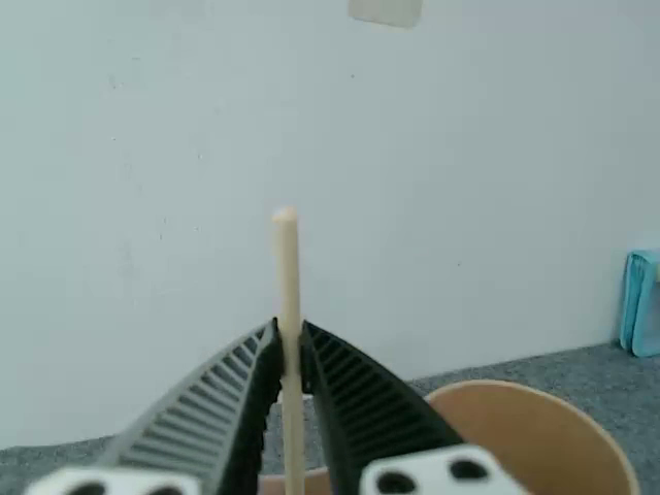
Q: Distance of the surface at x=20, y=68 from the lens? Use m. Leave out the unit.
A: 0.302
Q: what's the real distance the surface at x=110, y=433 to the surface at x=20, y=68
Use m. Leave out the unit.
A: 0.321
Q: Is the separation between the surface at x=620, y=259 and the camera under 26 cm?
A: No.
